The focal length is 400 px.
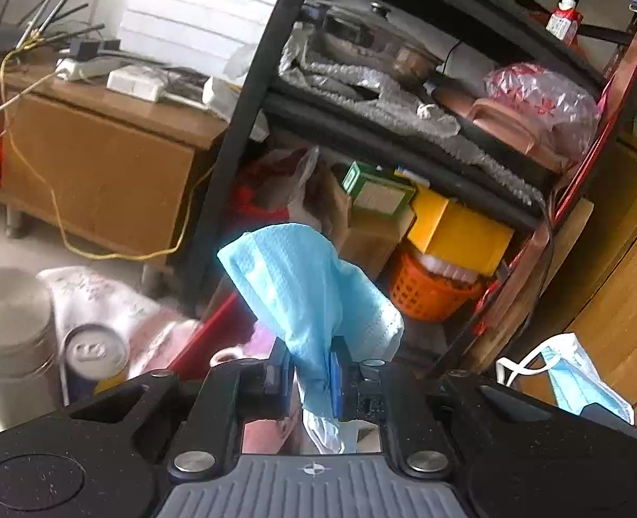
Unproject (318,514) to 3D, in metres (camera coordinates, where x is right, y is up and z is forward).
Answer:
(0.000, -0.038, 0.051)

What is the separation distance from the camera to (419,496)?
5.4 centimetres

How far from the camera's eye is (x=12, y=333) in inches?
6.24

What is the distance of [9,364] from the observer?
16.0 centimetres

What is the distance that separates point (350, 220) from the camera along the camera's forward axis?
2.457 ft

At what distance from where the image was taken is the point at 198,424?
71 millimetres

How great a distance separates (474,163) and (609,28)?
49.4 centimetres

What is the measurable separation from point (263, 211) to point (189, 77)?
1.041ft

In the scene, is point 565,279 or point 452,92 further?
point 565,279

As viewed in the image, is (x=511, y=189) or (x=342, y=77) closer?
(x=342, y=77)

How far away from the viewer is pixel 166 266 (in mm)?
696

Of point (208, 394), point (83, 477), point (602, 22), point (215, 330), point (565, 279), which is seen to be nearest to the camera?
point (83, 477)

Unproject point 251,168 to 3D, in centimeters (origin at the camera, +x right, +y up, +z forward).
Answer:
(-12.6, 16.8, 72.0)

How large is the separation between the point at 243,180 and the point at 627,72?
0.695 meters

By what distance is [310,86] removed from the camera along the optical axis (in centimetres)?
51.9

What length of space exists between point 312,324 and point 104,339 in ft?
0.691

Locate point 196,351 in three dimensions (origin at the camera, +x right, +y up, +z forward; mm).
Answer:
(-117, -89, 360)

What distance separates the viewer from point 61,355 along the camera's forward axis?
0.233 meters

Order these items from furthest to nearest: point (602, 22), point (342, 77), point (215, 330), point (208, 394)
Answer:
point (602, 22)
point (342, 77)
point (215, 330)
point (208, 394)

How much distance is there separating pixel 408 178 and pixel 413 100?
313 millimetres

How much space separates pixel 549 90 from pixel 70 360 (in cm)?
66.0

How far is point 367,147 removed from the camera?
0.575m

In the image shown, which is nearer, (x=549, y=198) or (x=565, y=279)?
(x=549, y=198)
